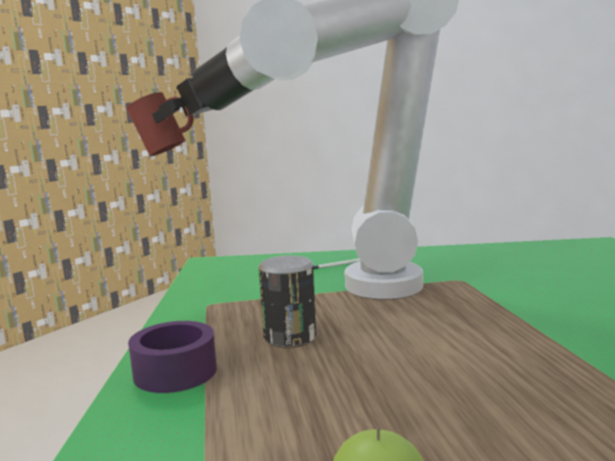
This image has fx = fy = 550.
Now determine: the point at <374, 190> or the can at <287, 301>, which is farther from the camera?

the point at <374, 190>

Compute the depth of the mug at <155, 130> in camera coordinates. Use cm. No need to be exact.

89 cm

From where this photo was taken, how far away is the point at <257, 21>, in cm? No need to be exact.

71 cm

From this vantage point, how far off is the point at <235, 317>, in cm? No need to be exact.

85 cm

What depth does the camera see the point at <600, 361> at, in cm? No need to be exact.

67 cm

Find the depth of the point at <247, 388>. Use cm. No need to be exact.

63 cm

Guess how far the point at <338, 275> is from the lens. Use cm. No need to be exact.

104 cm

